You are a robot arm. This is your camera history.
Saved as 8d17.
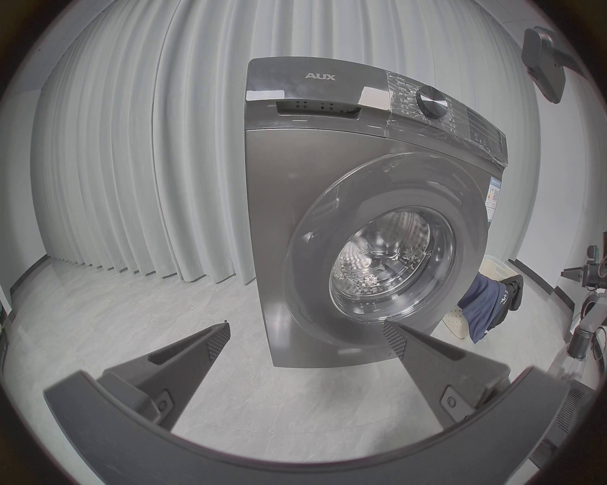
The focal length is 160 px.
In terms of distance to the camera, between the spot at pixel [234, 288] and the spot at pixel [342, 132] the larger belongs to the spot at pixel [234, 288].
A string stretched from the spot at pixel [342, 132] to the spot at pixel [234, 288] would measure 37.4 inches.
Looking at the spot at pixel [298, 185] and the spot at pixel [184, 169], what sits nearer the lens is the spot at pixel [298, 185].
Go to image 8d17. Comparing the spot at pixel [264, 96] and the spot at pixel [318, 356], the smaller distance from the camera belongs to the spot at pixel [264, 96].
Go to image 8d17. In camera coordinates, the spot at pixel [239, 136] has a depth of 25.0 inches.
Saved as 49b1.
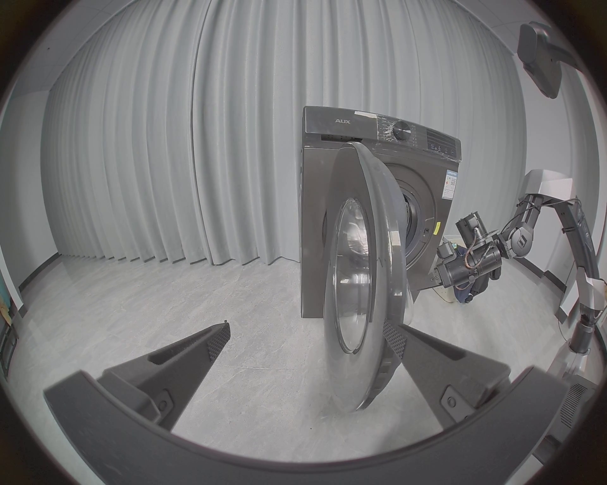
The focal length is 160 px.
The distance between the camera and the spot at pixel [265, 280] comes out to 40.1 inches.
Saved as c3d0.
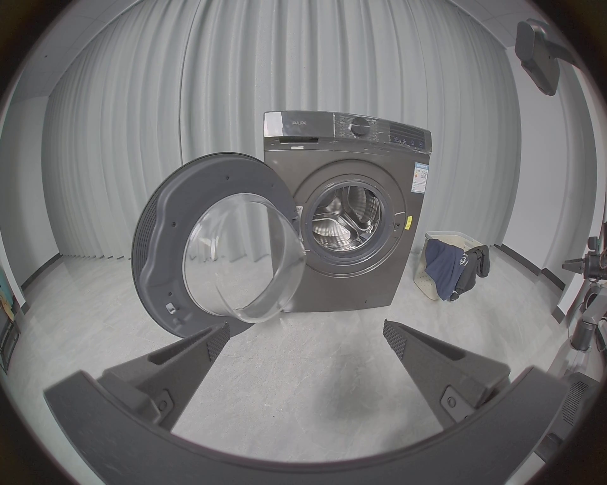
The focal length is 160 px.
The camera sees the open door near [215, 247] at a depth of 10.5 inches.
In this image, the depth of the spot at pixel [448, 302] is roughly 30.1 inches.
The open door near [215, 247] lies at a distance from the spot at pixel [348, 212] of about 28.3 inches.
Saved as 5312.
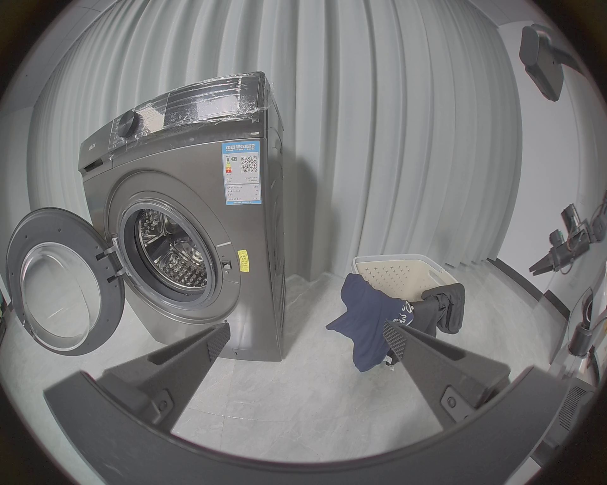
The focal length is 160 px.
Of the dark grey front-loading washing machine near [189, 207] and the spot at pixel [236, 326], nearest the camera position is the dark grey front-loading washing machine near [189, 207].
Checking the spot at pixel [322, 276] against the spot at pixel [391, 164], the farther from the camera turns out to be the spot at pixel [322, 276].
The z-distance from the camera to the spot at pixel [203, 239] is 12.7 inches.
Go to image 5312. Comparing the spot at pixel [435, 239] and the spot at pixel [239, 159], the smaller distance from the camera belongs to the spot at pixel [239, 159].
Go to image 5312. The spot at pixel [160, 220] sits 23.2 inches from the camera.
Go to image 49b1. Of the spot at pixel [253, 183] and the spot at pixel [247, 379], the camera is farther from the spot at pixel [253, 183].
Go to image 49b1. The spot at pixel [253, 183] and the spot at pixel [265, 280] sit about 23.9 inches from each other.
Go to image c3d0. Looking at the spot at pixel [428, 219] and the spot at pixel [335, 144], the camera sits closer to the spot at pixel [335, 144].
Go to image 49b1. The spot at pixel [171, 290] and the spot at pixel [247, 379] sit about 30.4 inches from each other.
